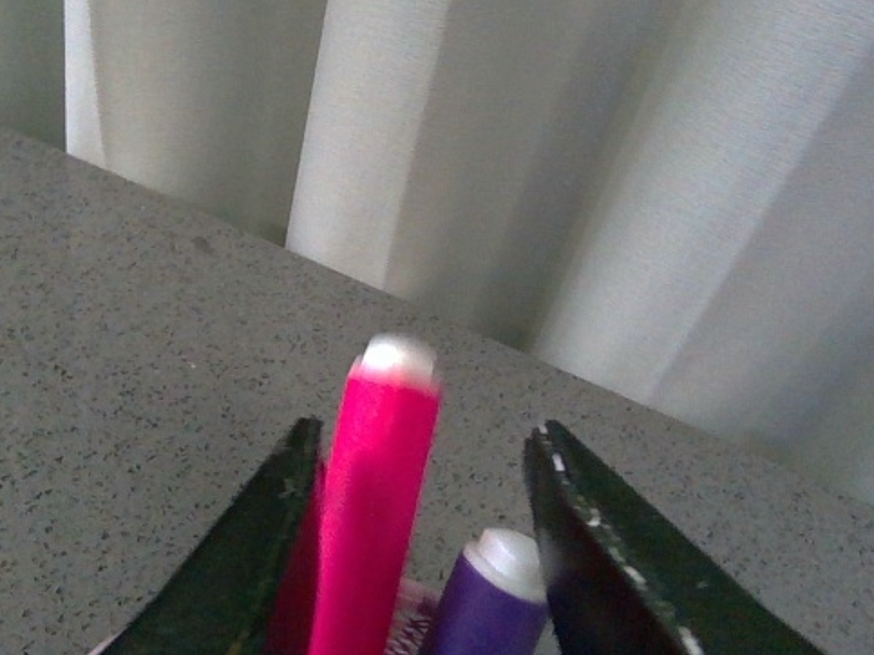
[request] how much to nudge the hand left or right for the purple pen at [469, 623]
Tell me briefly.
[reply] Roughly 0.008 m right.
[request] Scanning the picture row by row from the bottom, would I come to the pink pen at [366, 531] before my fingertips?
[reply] Yes.
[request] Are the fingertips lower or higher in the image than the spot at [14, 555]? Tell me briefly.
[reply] In the image, the fingertips appear higher than the spot at [14, 555].
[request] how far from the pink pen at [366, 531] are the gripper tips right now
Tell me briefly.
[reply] Around 0.015 m to the pink pen at [366, 531].
